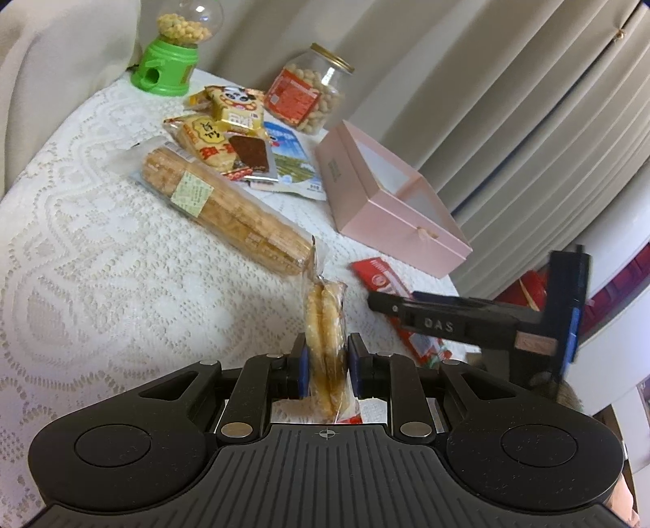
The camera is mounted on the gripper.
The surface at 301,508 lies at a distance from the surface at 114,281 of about six inches.
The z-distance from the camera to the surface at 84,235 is six inches.
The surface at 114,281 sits six inches from the camera.
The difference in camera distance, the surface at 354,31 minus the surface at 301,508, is sixteen inches.
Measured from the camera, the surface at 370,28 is seventeen inches away.
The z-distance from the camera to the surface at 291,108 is seventeen inches.
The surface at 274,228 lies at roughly nine inches from the camera.
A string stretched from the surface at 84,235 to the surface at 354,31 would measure twenty-two inches.
